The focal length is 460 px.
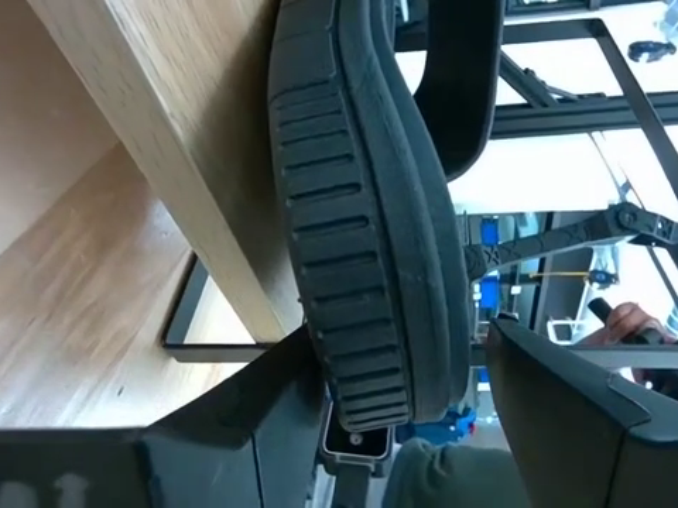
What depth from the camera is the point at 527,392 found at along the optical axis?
8.2 centimetres

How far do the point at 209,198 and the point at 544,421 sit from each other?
72 mm

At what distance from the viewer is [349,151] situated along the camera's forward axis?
0.081m

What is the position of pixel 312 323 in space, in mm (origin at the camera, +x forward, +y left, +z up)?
(82, 5, -13)

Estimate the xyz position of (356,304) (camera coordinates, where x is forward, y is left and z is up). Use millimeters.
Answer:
(81, -3, -9)

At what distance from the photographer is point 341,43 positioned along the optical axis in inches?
3.55

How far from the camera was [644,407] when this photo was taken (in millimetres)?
61

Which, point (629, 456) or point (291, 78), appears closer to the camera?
point (629, 456)

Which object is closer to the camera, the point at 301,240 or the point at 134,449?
the point at 134,449

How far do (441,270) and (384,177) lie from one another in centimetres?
1.9

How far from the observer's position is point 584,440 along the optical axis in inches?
2.52

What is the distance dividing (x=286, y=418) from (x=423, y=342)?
0.028 meters

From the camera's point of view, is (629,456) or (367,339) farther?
(367,339)

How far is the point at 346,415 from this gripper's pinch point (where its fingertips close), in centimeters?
2.6

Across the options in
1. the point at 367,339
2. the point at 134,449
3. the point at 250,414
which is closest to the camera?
the point at 134,449

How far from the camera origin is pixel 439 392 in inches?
3.47

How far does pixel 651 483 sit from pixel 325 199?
0.198 ft

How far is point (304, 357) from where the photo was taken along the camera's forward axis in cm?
8.4

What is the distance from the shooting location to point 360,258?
7.9cm

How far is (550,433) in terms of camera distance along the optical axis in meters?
0.074

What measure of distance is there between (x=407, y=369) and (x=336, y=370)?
1.4cm

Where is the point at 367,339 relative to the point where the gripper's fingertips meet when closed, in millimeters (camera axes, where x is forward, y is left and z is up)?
(-26, 10, 5)

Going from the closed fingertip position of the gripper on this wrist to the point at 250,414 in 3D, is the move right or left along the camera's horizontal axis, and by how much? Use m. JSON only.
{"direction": "left", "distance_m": 0.028}

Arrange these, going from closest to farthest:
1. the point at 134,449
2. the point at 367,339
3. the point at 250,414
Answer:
1. the point at 134,449
2. the point at 250,414
3. the point at 367,339

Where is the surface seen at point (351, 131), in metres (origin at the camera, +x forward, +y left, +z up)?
(0.082, -0.002, 0.022)
